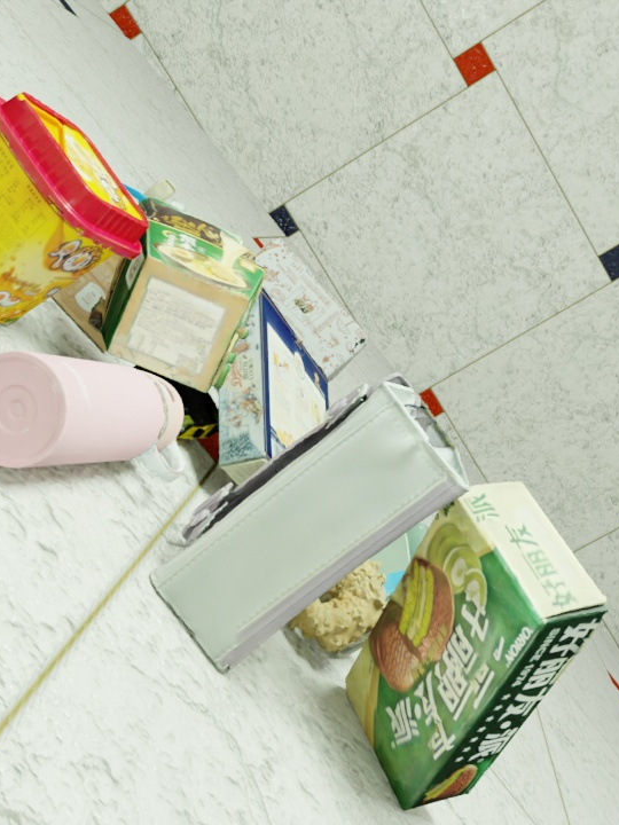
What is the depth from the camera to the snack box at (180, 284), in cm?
78.1
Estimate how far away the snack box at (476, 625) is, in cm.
74.3
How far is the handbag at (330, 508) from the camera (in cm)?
70.5
